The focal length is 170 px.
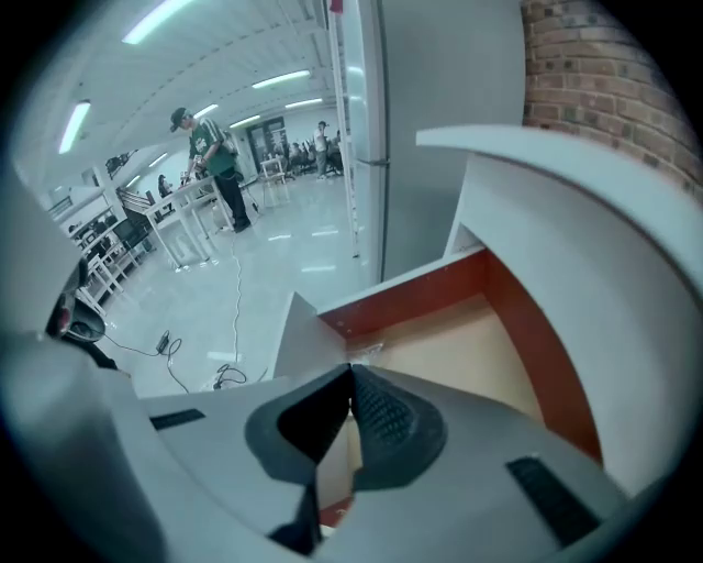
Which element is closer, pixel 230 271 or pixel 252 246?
pixel 230 271

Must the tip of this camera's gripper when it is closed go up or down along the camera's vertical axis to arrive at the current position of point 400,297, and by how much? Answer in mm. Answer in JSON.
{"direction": "up", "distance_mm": 30}

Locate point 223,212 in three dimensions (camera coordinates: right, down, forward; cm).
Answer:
(-169.2, -89.4, 172.4)

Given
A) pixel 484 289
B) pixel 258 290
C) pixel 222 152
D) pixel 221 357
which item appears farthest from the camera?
pixel 222 152

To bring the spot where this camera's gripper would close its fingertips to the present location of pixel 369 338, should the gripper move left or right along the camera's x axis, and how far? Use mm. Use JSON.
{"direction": "right", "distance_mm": 35}

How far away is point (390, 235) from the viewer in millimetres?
542

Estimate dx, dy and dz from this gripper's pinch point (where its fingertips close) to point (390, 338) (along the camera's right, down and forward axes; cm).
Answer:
(6.9, 4.3, 16.4)

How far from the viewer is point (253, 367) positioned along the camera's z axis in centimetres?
70.7

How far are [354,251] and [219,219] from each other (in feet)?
8.17

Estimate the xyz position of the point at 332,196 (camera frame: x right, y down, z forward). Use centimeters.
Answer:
(-34.0, -132.9, 239.1)

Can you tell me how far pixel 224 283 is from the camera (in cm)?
116.5

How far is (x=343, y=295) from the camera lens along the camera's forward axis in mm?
999

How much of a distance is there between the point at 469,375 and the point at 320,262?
3.864 ft

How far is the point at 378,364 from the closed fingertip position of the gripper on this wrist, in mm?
176

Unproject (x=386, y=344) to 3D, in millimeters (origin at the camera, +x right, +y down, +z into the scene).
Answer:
(54, 107, 268)

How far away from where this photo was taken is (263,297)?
40.57 inches

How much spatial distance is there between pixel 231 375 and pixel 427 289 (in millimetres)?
985

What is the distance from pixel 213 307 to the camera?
38.94 inches

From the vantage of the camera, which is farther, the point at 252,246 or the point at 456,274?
the point at 252,246

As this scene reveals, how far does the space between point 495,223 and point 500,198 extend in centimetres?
2.2

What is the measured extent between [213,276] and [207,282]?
78 millimetres

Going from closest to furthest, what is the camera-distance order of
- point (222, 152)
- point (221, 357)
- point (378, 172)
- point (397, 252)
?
point (378, 172) → point (397, 252) → point (221, 357) → point (222, 152)

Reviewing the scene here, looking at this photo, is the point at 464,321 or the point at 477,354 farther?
the point at 464,321

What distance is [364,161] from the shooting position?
16.90 inches

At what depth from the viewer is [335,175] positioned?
360.3 centimetres

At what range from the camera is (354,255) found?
125.5 cm

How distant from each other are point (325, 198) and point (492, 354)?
8.682ft
